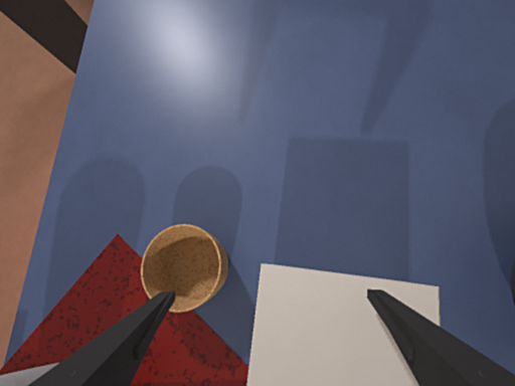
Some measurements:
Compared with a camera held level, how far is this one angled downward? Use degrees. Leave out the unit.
72

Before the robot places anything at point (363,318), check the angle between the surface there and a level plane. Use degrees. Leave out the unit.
0

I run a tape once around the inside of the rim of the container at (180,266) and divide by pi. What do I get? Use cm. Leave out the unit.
5.5

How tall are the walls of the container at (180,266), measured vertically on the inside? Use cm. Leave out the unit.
3.0

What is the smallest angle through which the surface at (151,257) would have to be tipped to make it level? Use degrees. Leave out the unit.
85

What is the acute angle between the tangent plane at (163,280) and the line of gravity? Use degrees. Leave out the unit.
9

